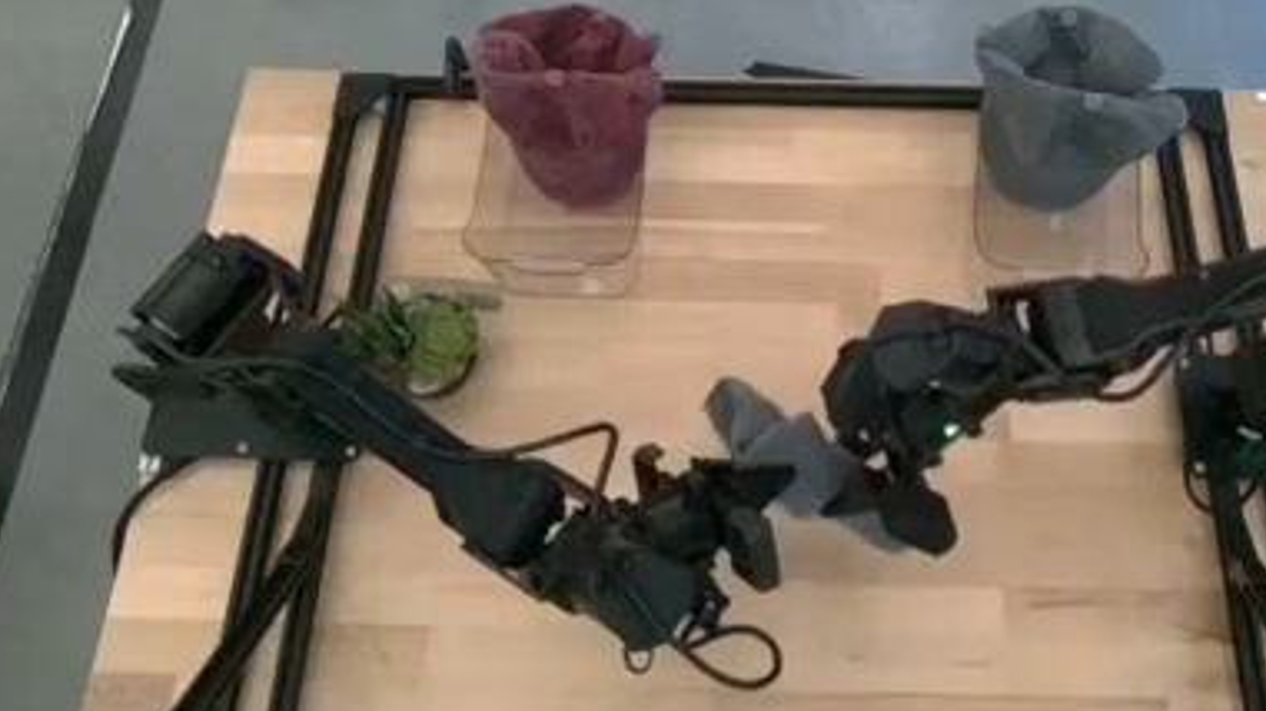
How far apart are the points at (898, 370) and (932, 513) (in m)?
0.118
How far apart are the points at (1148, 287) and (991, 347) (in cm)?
11.3
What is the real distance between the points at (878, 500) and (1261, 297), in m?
0.293
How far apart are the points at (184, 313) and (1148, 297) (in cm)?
62.7
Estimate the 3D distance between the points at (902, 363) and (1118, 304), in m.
0.153
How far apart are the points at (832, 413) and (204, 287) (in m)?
0.431
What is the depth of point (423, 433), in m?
0.698
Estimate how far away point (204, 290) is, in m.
0.672
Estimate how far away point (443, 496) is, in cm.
70.4
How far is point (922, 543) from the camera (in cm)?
76.2
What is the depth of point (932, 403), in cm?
77.5
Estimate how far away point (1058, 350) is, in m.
0.724
